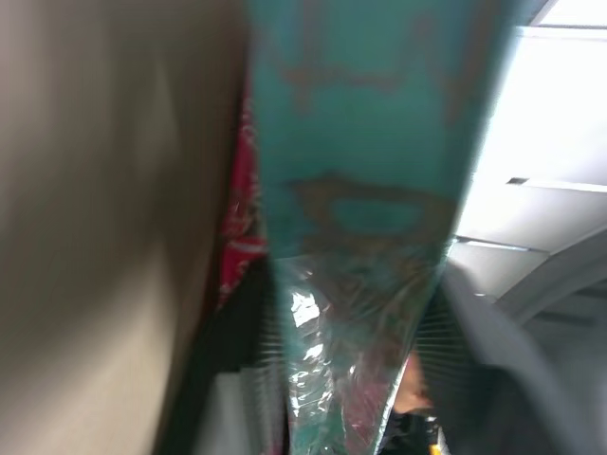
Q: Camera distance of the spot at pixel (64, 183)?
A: The depth is 5.2 centimetres.
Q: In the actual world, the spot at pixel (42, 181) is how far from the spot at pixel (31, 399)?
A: Roughly 3.4 centimetres in a straight line.
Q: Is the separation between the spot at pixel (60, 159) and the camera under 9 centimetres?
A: Yep
